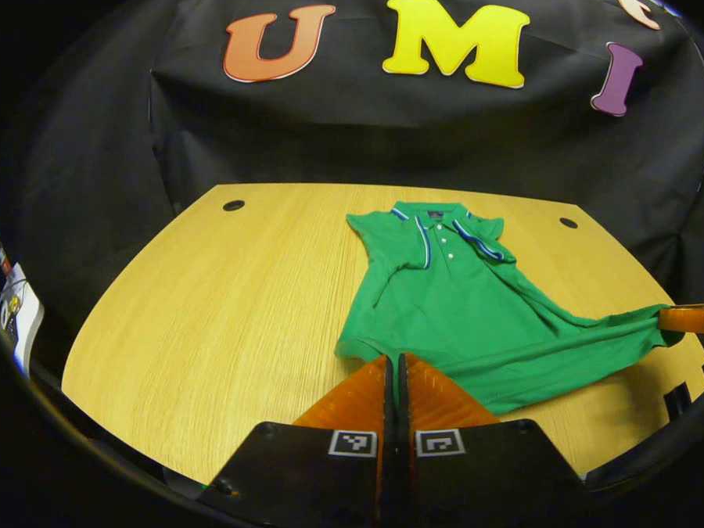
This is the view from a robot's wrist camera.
estimated 3D distance, the green polo shirt located at (459, 307) to point (470, 367): 0.10 m.
spatial distance point (386, 416) to the wooden table located at (224, 316): 0.26 m.
camera-to-wooden table located at (224, 316) distance: 0.28 m.
